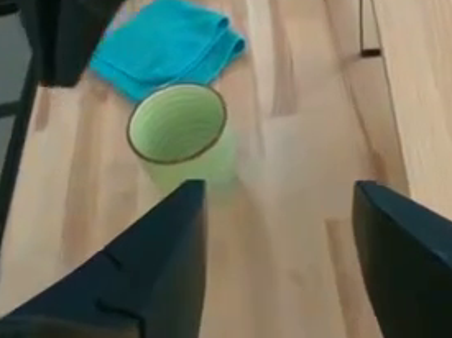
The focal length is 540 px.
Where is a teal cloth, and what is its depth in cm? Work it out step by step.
Position in the image: (176, 45)
Edges: (117, 89), (219, 13)
Span in pixels = sqrt((219 - 117)^2 + (89 - 13)^2) = 127 px
Real span ≈ 15.4 cm
Distance = focal length * real span / span in pixels = 540 * 15.4 / 127 = 65.5 cm
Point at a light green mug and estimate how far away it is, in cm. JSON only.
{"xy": [181, 137], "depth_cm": 48.5}
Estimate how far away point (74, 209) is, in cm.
54.5
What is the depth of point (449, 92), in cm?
36.8
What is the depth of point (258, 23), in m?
0.672
